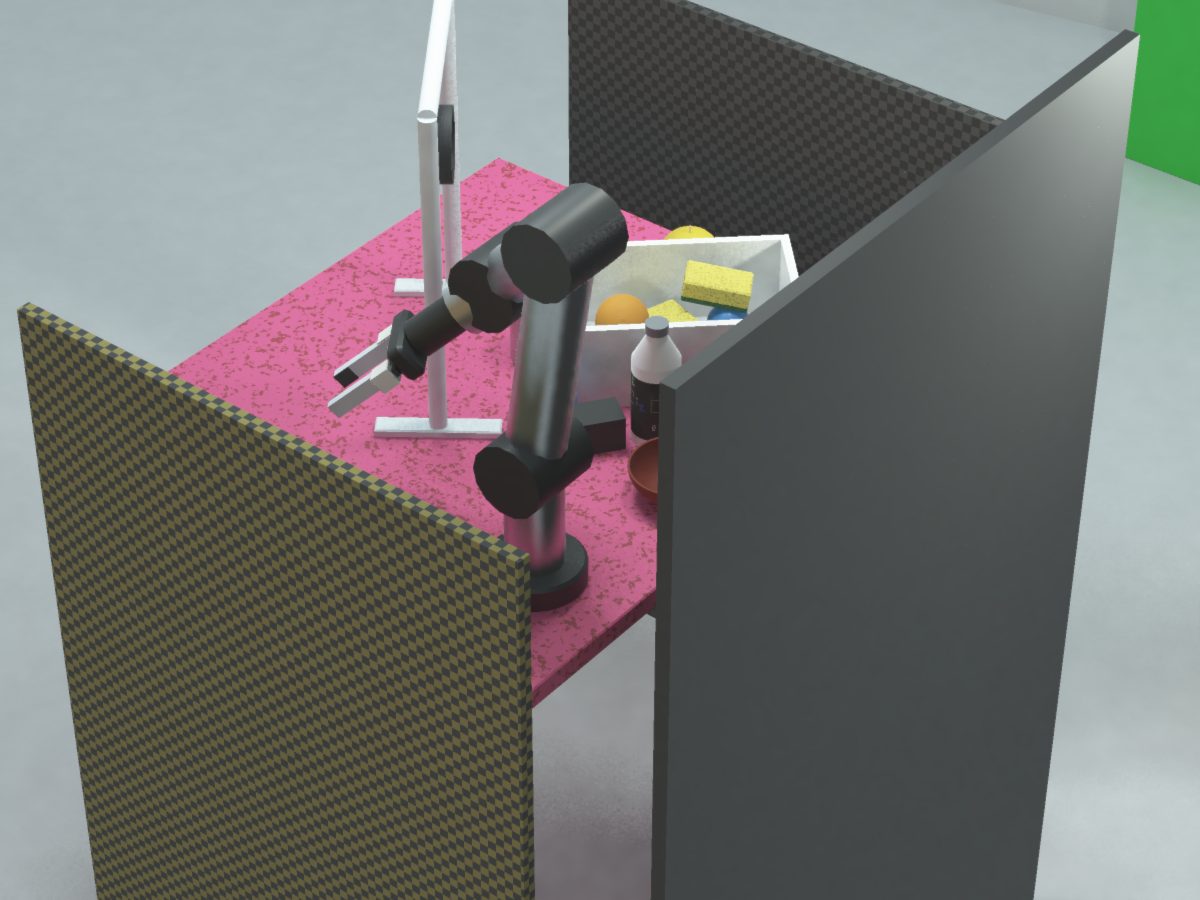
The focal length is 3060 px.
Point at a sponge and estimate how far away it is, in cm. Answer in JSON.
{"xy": [717, 286], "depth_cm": 394.5}
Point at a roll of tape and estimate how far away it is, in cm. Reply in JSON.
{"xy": [446, 143], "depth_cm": 365.0}
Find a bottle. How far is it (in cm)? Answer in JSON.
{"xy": [647, 375], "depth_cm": 377.3}
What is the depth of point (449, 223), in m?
4.043
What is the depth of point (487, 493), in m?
3.526
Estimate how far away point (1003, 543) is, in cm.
385.5
